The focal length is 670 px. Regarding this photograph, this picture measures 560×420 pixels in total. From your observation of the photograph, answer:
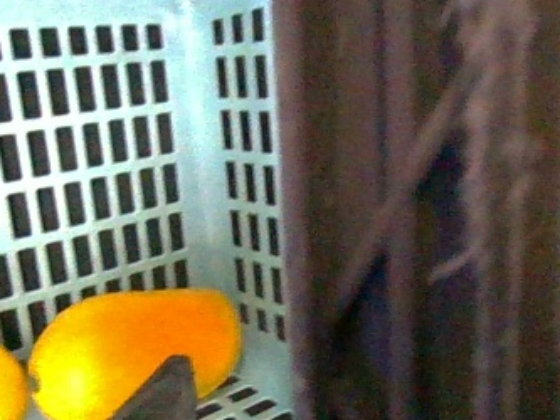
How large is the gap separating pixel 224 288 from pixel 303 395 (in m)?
0.30

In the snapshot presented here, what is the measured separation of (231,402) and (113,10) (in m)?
0.21

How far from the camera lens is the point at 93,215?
0.34m

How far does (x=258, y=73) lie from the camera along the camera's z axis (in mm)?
317

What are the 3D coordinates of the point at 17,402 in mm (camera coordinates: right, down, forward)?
(-116, 85, 297)

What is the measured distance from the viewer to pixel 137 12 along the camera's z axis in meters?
0.34

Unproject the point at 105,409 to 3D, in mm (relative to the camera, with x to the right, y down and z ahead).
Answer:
(-77, 89, 297)

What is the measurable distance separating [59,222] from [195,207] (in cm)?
7.4

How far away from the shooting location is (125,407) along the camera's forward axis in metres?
0.09

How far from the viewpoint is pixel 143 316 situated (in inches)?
12.64

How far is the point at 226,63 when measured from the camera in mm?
336

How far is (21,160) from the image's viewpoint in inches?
12.35

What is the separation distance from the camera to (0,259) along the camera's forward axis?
0.31 metres

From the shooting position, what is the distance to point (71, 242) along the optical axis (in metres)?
0.33

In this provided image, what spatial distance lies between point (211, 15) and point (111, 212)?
4.34 inches

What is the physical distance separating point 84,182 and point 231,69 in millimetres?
91

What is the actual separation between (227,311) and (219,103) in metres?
0.11

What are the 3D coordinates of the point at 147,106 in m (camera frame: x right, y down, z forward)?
(-0.068, -0.053, 0.348)
